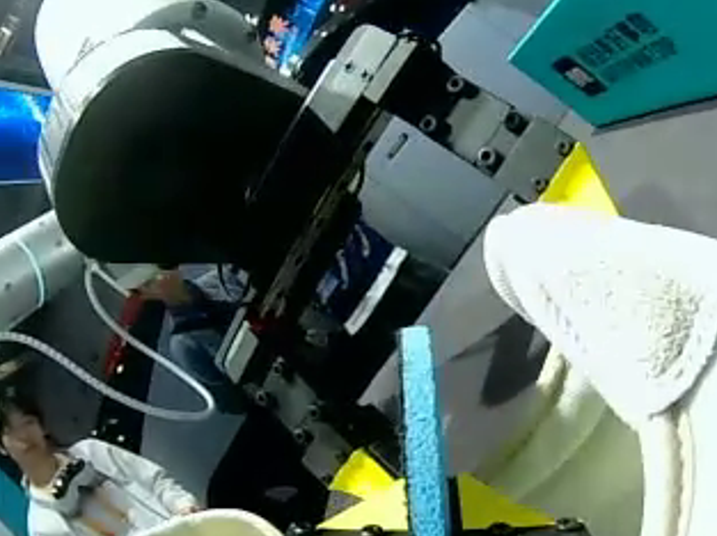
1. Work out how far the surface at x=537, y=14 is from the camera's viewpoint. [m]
0.696 metres
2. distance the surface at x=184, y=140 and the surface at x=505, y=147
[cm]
9.1 centimetres
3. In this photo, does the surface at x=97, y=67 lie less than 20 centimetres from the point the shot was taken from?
yes
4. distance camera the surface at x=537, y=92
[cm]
238.7 centimetres
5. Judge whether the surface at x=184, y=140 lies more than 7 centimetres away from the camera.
yes
